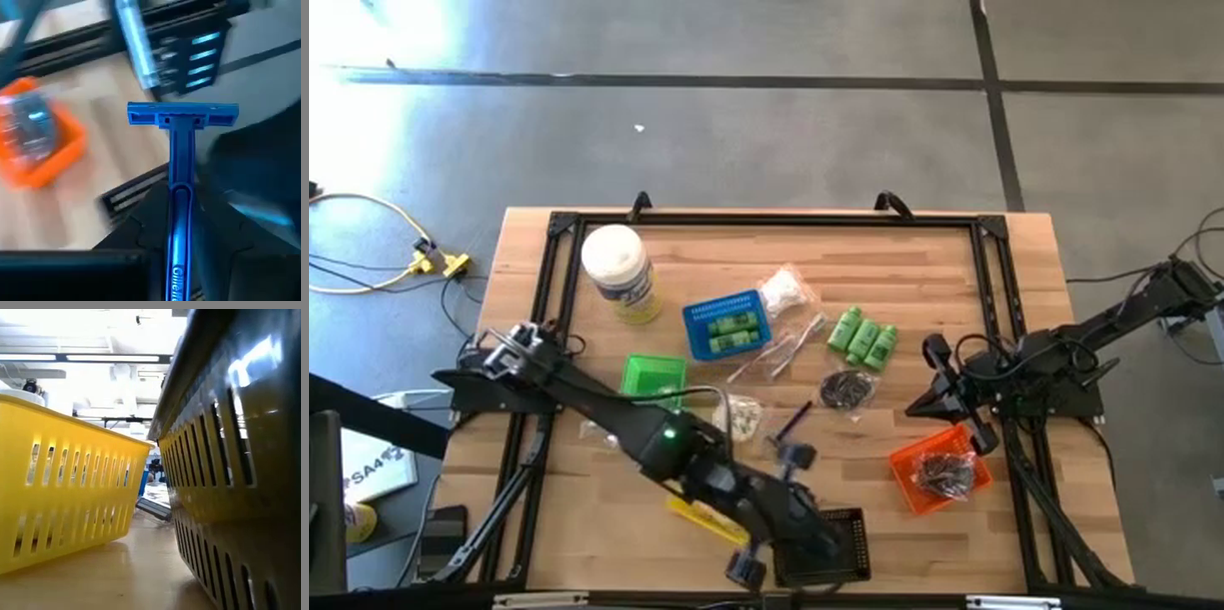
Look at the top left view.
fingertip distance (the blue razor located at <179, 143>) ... 2.5 cm
